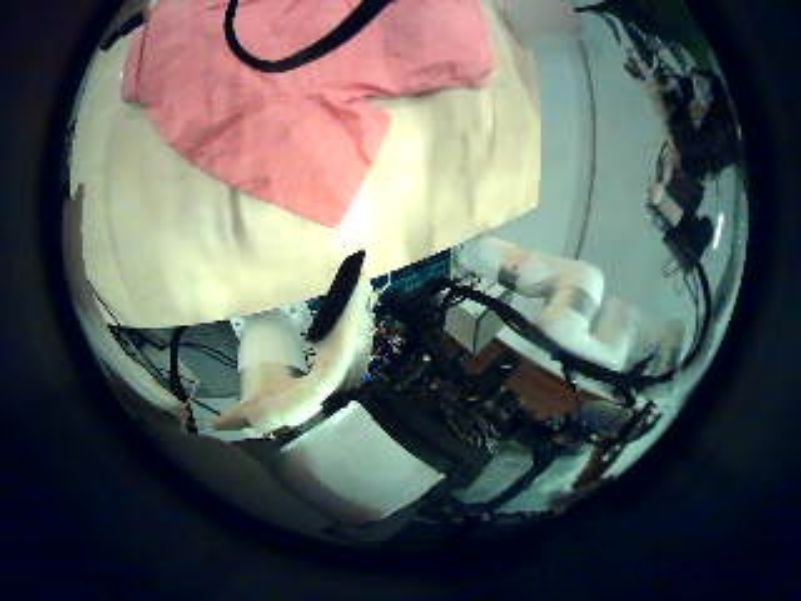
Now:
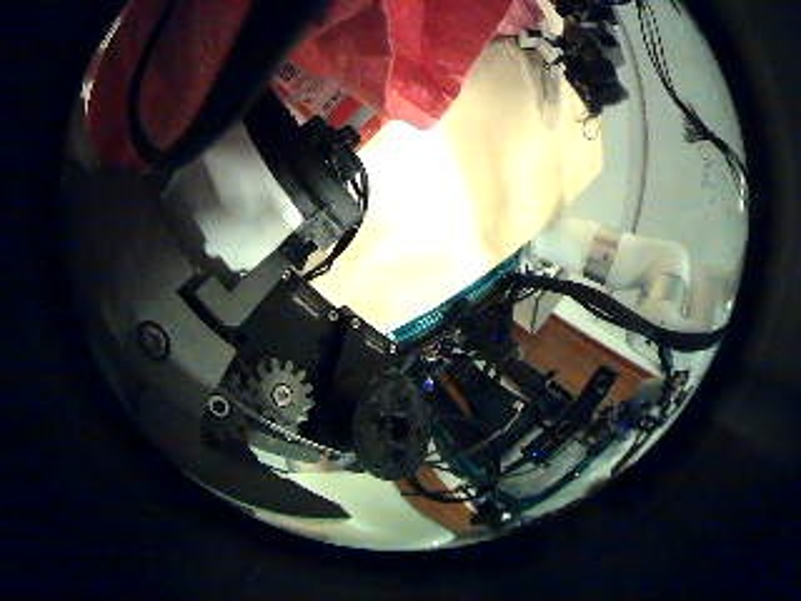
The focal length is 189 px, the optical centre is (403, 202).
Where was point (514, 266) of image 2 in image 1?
[444, 273]
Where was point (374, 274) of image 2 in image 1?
[333, 240]
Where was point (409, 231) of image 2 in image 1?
[360, 216]
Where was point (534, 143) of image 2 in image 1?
[459, 176]
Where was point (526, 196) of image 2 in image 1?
[449, 212]
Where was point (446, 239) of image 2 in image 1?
[384, 227]
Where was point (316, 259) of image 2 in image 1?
[300, 220]
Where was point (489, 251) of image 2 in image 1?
[416, 245]
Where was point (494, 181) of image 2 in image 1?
[422, 196]
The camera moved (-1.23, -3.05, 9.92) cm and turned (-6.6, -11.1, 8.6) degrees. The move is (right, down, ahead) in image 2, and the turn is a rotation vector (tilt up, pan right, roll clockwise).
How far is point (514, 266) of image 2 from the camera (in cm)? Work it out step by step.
Match in image 1: (444, 273)
Lens distortion: too large to triangulate
Depth ≈ 32.9 cm
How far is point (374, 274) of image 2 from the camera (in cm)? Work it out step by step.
Match in image 1: (333, 240)
Lens distortion: small
Without the rotation = (333, 240) rotated by (6.6, 11.1, -8.6) degrees = (377, 223)
Disparity in y = 223 - 274 = -51 px
Pixels from centre = 223 - 202 = 21 px
Depth = (focal length · move down - pixels from centre · move ahead) / disparity = (189 · (-3.05) - 21 · 9.92) / (-51) = (-576.45 - 208.32) / (-51) = -784.77 / (-51) = 15.4 cm
